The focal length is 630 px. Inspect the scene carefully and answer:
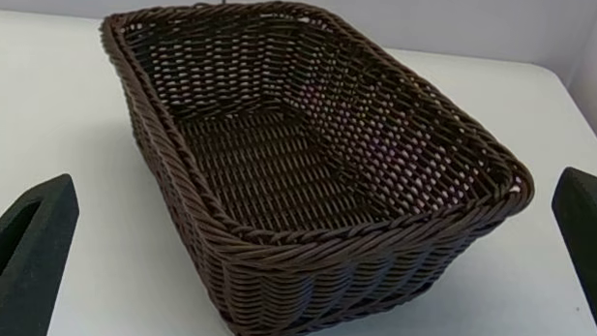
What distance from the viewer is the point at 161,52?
0.48 meters

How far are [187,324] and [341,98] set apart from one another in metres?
0.22

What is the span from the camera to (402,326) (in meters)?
0.36

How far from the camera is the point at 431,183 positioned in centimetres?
39.4

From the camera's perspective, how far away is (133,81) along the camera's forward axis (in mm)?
381

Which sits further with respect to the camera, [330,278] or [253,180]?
[253,180]

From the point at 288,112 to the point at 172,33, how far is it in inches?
4.47

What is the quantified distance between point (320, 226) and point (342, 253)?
130 millimetres

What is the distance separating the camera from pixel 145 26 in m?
0.47

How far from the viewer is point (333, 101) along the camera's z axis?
19.22 inches

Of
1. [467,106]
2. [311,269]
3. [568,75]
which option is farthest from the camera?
[568,75]

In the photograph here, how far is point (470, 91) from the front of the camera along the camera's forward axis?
24.77 inches

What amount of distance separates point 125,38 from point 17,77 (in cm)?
16.6

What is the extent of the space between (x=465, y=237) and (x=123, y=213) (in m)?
0.23

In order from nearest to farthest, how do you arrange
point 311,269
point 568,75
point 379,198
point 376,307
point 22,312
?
1. point 22,312
2. point 311,269
3. point 376,307
4. point 379,198
5. point 568,75

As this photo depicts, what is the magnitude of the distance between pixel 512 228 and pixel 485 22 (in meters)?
0.29

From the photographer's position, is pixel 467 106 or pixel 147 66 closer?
pixel 147 66

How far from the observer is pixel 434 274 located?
351 mm

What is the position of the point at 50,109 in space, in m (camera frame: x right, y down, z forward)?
(-0.209, -0.049, 0.519)

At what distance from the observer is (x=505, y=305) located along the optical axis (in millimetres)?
384

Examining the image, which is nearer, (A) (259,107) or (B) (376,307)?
(B) (376,307)

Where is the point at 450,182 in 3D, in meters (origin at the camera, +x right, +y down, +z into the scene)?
(0.090, 0.009, 0.379)

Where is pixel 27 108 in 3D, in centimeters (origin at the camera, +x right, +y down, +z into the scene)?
(-22.9, -5.0, 51.8)
